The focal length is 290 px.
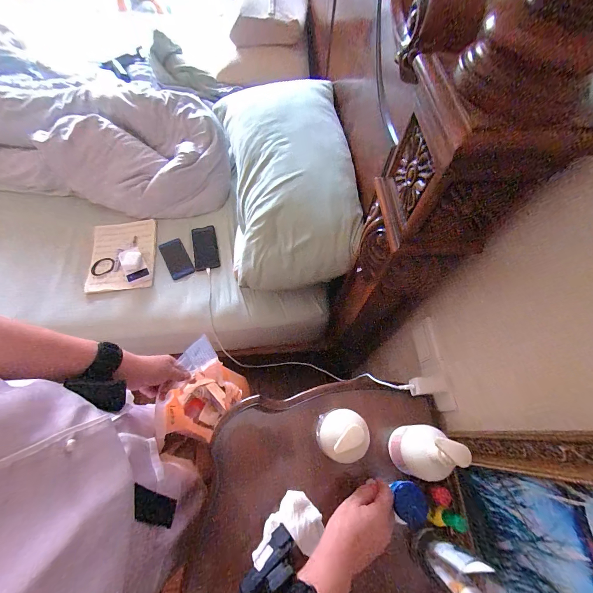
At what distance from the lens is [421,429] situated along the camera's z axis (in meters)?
0.45

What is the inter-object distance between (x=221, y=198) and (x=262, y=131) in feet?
0.96

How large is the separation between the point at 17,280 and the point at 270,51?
1290 millimetres

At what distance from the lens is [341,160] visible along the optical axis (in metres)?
0.67

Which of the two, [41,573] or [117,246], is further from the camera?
[117,246]

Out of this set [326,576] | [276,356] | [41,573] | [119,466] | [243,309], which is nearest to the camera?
[41,573]

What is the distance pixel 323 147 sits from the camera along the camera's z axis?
2.273 ft

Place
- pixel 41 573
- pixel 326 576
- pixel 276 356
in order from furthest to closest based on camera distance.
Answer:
pixel 276 356, pixel 326 576, pixel 41 573

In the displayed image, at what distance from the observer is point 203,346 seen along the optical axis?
1.909ft

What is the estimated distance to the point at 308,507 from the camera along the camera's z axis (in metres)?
0.45

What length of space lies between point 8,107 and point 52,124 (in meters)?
0.14

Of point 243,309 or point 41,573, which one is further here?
point 243,309

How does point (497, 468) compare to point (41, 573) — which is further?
point (497, 468)

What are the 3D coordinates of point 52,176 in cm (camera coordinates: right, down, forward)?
(-74.9, -36.7, 88.5)

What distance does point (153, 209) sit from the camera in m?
0.91

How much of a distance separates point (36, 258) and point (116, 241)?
0.965ft

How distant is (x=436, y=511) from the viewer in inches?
16.81

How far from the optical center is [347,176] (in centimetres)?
64.4

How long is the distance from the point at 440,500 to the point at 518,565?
0.10 metres

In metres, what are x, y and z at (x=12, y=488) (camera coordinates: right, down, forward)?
(-0.202, 0.136, 0.205)

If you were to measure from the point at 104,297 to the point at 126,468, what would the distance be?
25.24 inches

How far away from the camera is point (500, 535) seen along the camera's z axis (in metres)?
0.37

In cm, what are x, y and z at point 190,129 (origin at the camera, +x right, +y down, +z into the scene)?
(-33.2, -52.2, 89.9)
